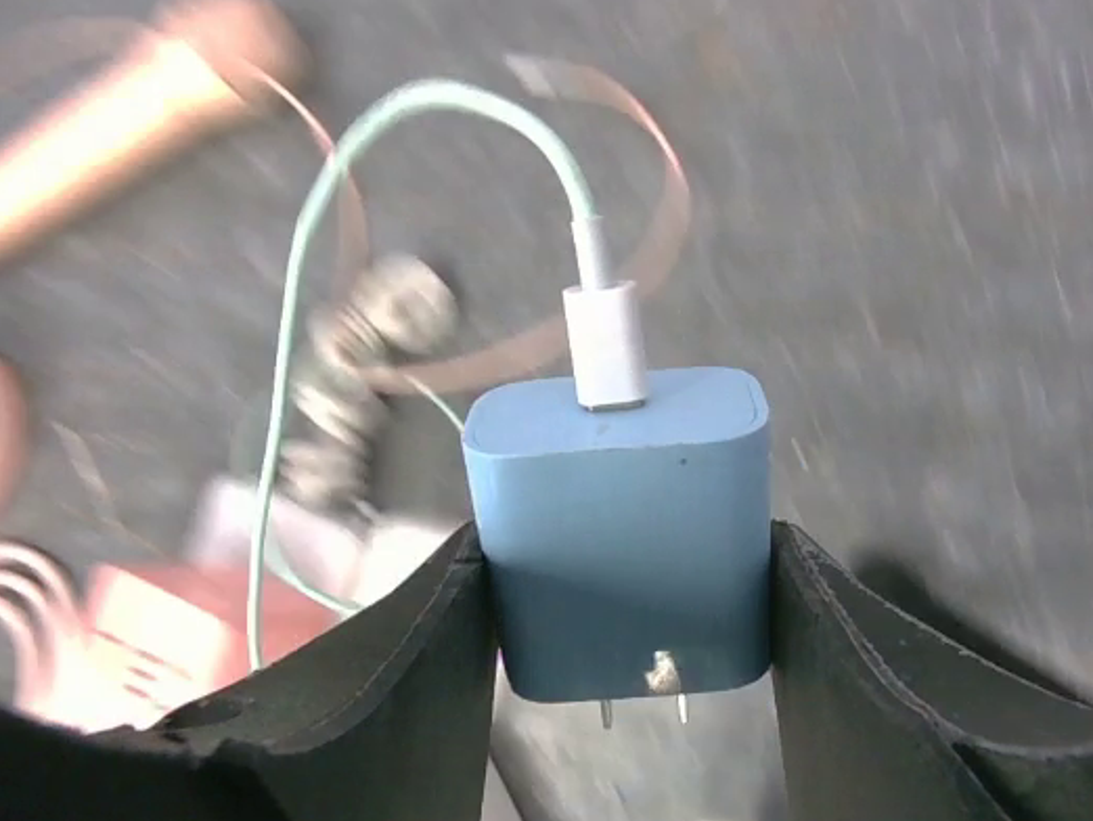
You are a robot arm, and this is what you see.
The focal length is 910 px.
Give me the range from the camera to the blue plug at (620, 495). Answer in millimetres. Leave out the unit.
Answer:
121
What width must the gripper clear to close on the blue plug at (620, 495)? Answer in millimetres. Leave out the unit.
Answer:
40
